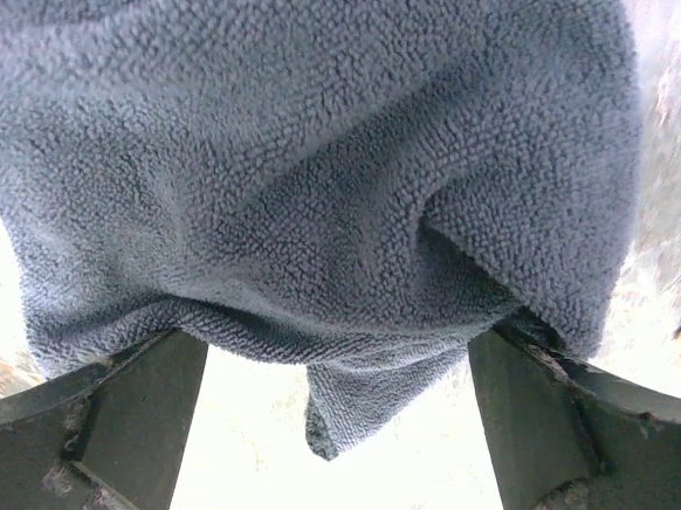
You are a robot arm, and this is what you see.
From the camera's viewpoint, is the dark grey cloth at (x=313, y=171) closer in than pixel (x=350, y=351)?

Yes

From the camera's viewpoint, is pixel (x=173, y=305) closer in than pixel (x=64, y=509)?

No

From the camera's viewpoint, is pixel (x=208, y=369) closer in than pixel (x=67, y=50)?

No

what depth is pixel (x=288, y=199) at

98 millimeters

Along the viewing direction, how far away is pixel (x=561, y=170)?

93 millimeters

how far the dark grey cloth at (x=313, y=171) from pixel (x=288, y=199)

8 millimeters

